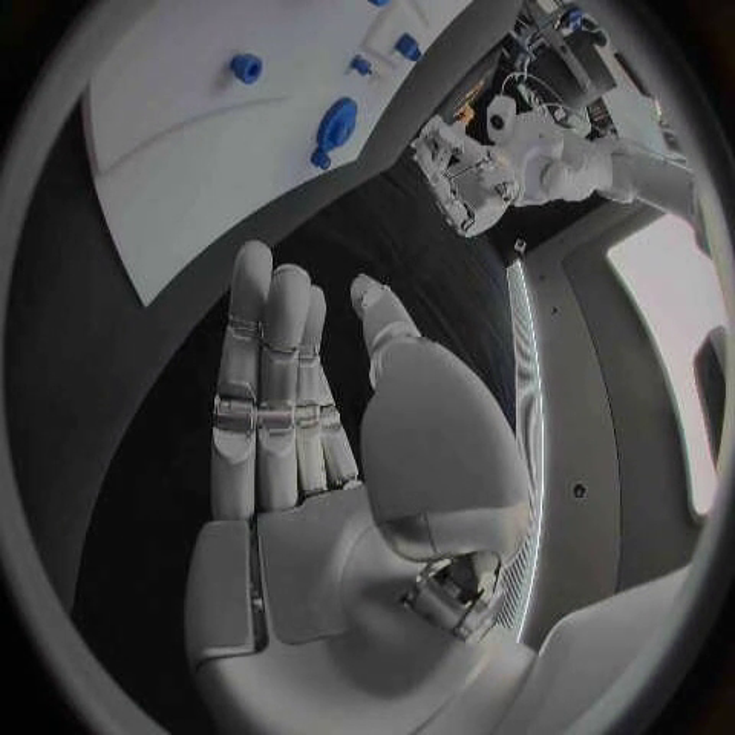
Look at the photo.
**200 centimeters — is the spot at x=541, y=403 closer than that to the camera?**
yes

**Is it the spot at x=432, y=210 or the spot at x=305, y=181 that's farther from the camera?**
the spot at x=432, y=210

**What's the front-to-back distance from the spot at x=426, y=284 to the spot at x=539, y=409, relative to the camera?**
19.5 centimeters

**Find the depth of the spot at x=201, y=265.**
16.7 centimeters

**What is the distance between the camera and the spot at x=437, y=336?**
103.7 centimeters

